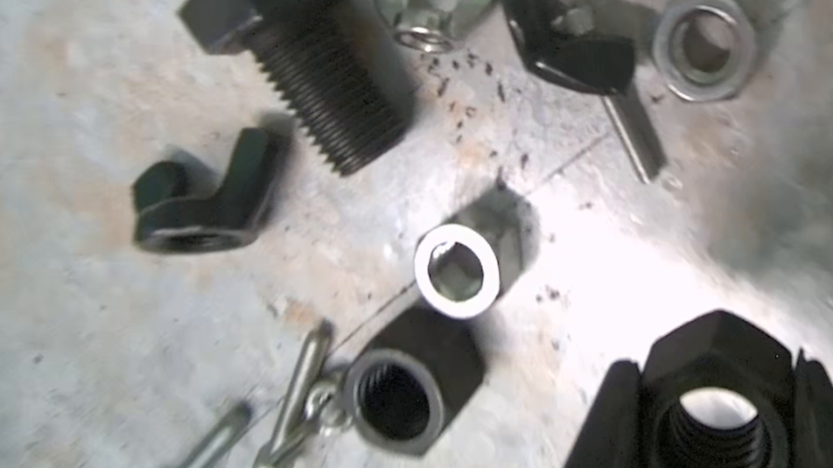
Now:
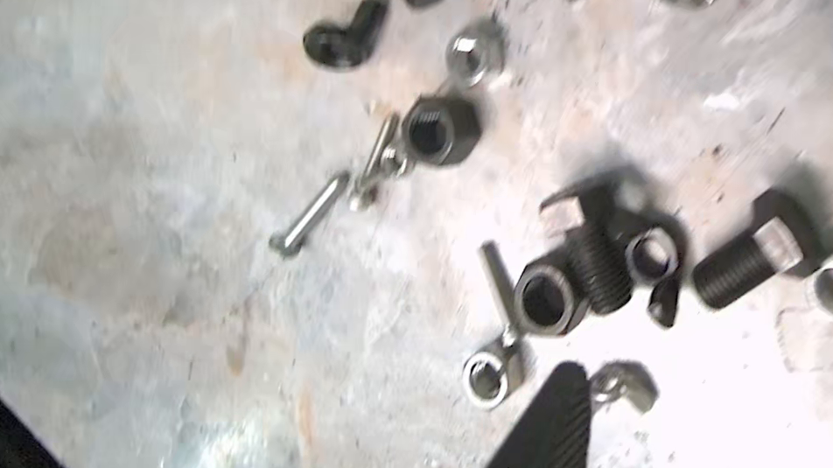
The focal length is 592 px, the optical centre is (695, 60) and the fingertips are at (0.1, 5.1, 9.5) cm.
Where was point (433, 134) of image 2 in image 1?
[405, 415]
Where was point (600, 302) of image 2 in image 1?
out of view
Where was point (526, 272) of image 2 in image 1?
out of view
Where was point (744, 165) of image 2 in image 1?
out of view
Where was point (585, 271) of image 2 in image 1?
out of view
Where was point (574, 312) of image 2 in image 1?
out of view
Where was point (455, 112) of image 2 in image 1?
[440, 368]
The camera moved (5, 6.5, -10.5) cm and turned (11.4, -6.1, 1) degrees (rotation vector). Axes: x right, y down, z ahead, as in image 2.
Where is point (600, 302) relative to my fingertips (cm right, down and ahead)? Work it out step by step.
Match in image 1: out of view, so can't triangulate
Estimated depth ≈ 20.0 cm
Right of the camera ≈ -3.2 cm
Down from the camera ≈ 7.7 cm
From the fingertips = (right, down, depth) − fingertips = (-3.2, 7.7, 20.0) − (0.1, 5.1, 9.5) = (-3.3, 2.6, 10.5) cm
Between the fingers? no
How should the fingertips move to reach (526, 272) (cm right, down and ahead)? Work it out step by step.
Match in image 1: out of view, so can't triangulate
Estimated depth ≈ 20.8 cm
Right of the camera ≈ -6.0 cm
Down from the camera ≈ 7.0 cm
From the fingertips = (right, down, depth) − fingertips = (-6.0, 7.0, 20.8) − (0.1, 5.1, 9.5) = (-6.1, 1.9, 11.3) cm
Between the fingers? no
